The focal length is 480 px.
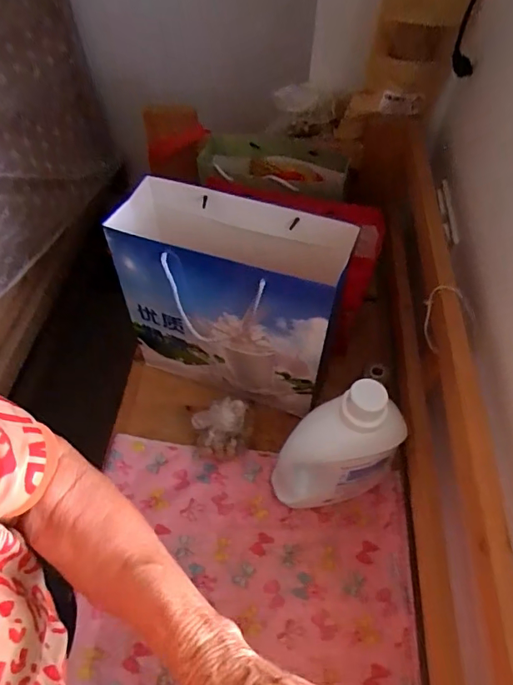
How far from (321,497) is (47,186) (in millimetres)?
800

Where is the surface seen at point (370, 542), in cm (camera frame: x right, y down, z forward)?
(17.3, 30.3, 72.8)

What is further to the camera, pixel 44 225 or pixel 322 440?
pixel 44 225

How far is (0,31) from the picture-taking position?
2.740 feet

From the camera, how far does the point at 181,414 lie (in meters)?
0.859

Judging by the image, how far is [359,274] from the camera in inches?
30.24

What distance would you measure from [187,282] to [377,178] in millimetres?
464

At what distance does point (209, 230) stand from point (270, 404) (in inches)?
12.56

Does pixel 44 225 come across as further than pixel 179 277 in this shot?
Yes

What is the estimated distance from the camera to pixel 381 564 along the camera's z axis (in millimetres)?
705

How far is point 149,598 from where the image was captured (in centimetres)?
28.0

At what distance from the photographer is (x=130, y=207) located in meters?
0.736

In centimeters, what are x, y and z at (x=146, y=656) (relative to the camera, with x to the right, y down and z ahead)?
(-14.7, 41.9, 64.0)

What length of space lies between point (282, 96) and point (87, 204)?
481mm

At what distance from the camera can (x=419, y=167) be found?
2.892 feet

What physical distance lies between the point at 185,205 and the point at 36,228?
38.9 centimetres

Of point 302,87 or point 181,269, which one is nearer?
point 181,269

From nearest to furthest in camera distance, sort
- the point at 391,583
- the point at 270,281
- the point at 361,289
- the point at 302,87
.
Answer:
the point at 270,281 → the point at 391,583 → the point at 361,289 → the point at 302,87

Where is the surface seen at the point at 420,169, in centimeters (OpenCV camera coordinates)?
(30.4, -31.9, 88.6)

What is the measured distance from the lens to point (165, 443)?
0.817 meters

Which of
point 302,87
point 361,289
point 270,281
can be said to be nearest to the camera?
point 270,281

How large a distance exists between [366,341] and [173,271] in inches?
15.73

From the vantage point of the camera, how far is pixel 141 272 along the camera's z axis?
0.697m
